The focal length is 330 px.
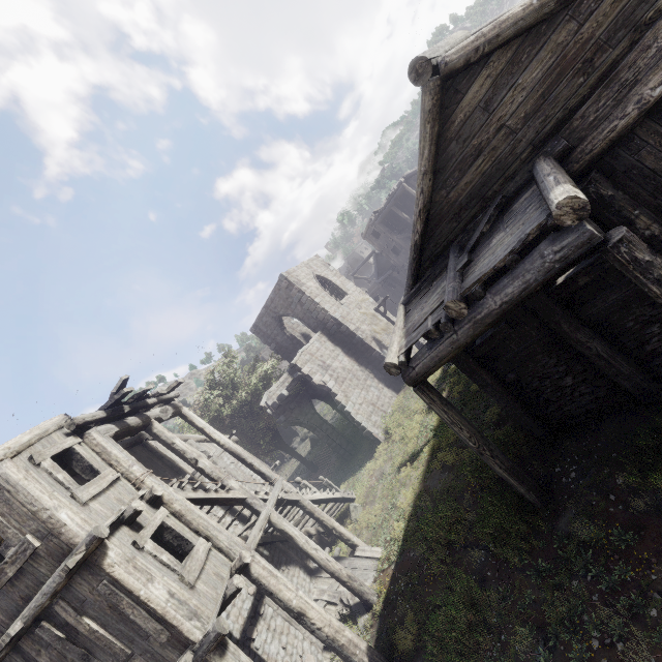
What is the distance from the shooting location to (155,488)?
8227 millimetres

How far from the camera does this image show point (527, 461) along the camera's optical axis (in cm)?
902

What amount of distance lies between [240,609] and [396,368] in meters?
8.58

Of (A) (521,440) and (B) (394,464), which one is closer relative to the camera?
(A) (521,440)

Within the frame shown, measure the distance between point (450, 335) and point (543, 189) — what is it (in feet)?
9.31

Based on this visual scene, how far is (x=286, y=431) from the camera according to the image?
3891 cm

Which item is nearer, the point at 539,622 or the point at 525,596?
the point at 539,622

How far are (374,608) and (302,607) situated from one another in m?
3.26

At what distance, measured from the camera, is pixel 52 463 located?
23.6 ft

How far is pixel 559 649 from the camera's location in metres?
5.51

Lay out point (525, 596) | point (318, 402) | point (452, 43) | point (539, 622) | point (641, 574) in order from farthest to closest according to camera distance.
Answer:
point (318, 402)
point (452, 43)
point (525, 596)
point (539, 622)
point (641, 574)

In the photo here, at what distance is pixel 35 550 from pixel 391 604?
8991 mm

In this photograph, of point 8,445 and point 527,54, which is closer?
point 527,54

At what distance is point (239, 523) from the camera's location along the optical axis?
42.4 ft

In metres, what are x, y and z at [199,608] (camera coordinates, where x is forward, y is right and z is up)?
(6.52, -2.60, -5.47)

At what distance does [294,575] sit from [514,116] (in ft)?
50.1

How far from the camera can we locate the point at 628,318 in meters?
6.74

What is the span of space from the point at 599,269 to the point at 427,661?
29.8 feet

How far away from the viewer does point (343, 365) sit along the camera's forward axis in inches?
855

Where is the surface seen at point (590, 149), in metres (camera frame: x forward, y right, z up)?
(5.70, 4.46, 3.13)

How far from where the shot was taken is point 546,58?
540 centimetres

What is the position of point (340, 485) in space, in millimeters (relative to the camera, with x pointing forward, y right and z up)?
(19047, 565, -8898)

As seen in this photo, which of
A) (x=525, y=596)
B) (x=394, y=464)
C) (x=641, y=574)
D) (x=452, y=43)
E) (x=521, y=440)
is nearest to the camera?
(x=641, y=574)
